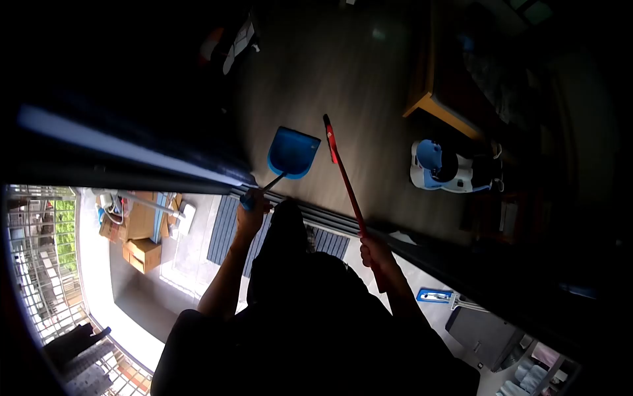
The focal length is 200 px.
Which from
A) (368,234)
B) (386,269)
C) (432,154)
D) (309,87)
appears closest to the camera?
(386,269)

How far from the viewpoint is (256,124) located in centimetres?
134.7

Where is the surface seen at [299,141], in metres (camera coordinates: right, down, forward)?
(-0.100, -0.313, 1.055)

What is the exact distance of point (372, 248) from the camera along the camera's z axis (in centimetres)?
48.6

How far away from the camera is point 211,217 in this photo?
141.4cm

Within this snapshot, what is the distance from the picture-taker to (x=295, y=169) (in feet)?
3.49

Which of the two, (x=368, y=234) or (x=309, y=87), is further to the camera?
(x=309, y=87)

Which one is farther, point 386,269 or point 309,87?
point 309,87

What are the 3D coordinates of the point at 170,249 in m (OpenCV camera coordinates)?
(-1.358, 0.451, 1.457)

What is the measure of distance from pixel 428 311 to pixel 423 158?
4.744 ft

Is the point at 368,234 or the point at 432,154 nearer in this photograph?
the point at 368,234

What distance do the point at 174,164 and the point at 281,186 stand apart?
0.86 meters

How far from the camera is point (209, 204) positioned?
140.2cm

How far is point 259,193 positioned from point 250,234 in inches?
4.15

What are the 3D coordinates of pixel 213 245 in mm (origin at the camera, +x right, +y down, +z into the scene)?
(-812, 351, 1402)

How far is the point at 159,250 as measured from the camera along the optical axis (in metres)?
1.35

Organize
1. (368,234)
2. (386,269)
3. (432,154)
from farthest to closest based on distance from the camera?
(432,154) > (368,234) > (386,269)

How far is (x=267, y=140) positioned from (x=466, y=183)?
159.5cm

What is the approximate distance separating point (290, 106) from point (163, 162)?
1139 mm

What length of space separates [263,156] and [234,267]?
109.8cm

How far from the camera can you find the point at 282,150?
1.04 m

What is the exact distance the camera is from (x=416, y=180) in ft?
4.24

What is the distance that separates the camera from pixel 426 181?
126.4 centimetres
